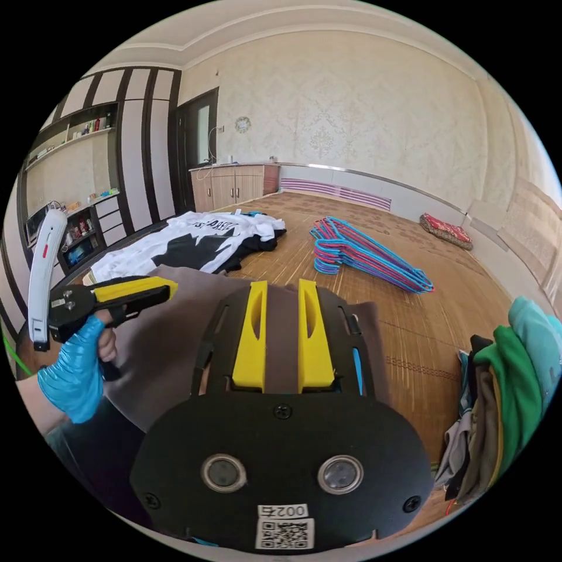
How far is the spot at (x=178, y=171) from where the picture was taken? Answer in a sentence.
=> The spot at (x=178, y=171) sits 2.26m from the camera.
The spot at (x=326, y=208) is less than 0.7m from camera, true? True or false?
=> false
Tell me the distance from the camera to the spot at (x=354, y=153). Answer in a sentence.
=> The z-distance from the camera to the spot at (x=354, y=153) is 1.36m.
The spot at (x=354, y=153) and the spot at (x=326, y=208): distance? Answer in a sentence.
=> The spot at (x=354, y=153) and the spot at (x=326, y=208) sit about 0.93m from each other.
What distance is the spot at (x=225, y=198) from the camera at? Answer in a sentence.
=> Measured from the camera, the spot at (x=225, y=198) is 1.82m away.
